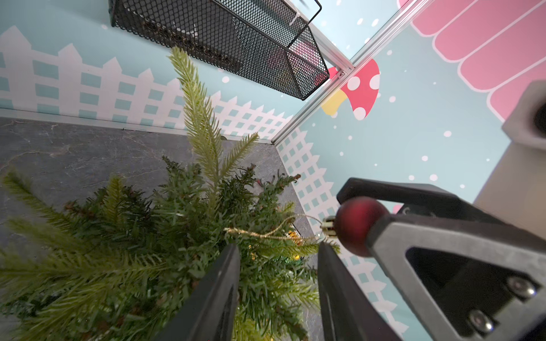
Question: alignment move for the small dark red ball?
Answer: 0.038m to the right, then 0.027m up.

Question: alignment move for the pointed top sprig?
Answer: 0.068m to the left, then 0.064m up.

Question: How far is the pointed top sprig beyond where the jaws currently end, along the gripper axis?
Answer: 0.101m.

